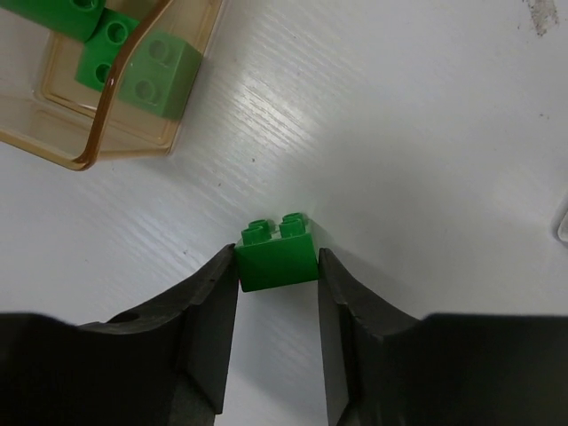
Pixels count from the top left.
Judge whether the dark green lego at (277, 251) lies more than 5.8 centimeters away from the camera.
Yes.
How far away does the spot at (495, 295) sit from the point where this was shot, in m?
0.163
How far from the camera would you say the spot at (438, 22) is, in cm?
14.7
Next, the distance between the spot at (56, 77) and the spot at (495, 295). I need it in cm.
23.0
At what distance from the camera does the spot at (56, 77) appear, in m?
0.161
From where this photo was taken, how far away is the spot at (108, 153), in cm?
11.5
